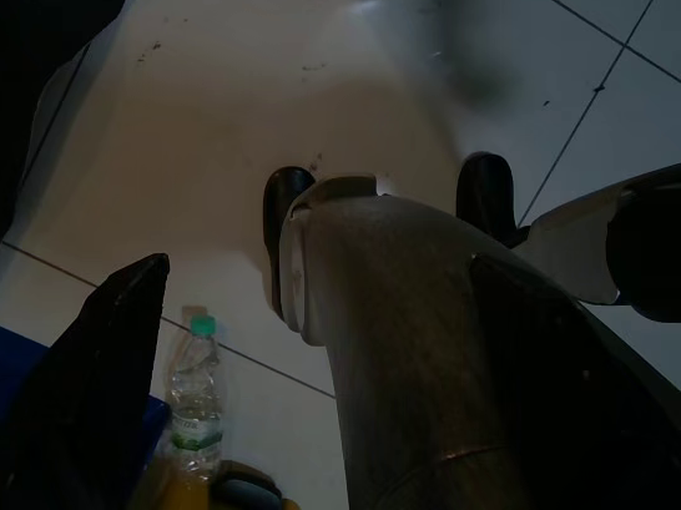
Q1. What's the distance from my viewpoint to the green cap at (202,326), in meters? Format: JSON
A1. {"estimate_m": 0.586}

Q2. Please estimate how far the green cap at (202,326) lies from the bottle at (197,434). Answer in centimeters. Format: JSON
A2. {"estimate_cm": 12.1}

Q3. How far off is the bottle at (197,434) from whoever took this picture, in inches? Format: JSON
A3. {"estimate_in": 22.3}

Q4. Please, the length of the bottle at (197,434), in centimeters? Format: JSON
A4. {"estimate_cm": 19.1}

